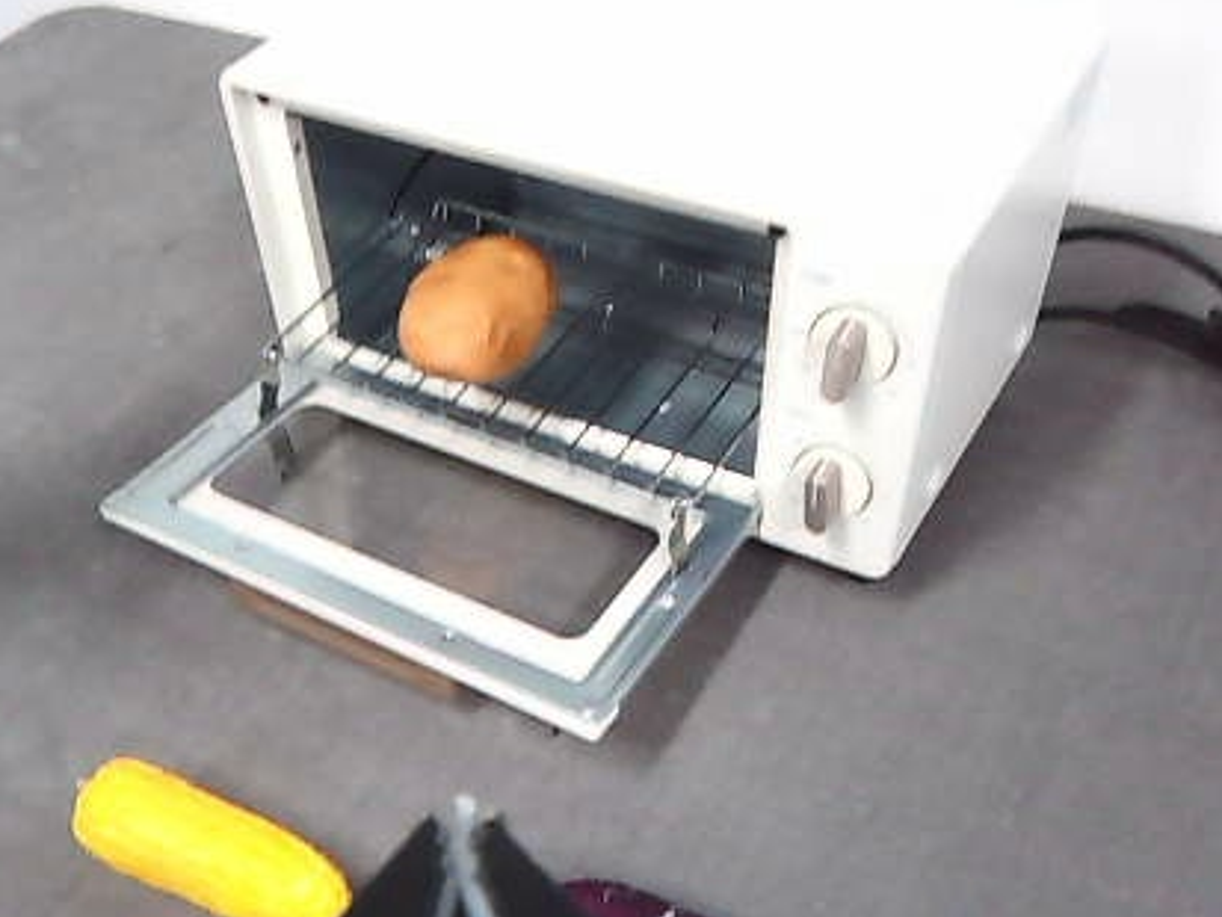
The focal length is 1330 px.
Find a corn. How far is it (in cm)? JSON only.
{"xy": [146, 823], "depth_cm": 54.9}
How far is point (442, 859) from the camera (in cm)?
11.7
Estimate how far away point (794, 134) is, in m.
0.553
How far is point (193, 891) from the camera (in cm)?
54.5
